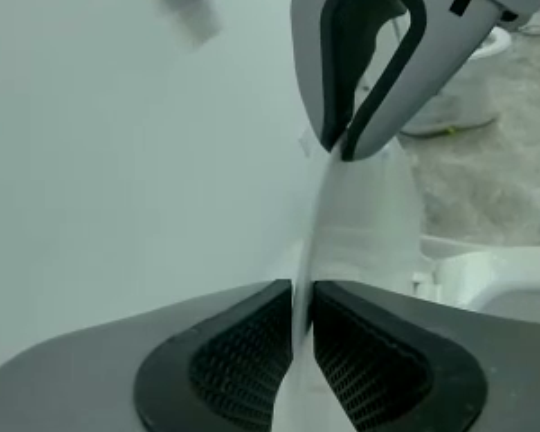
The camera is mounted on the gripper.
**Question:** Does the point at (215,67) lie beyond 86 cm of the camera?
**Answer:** Nope.

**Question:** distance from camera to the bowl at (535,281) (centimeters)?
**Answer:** About 35.1 cm from the camera.

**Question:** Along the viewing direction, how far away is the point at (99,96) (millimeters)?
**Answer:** 368 mm from the camera.

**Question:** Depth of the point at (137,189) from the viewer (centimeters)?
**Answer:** About 44.2 cm.

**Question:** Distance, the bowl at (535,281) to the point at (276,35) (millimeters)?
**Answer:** Just about 1026 mm.

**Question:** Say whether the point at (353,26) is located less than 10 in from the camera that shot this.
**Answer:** Yep.

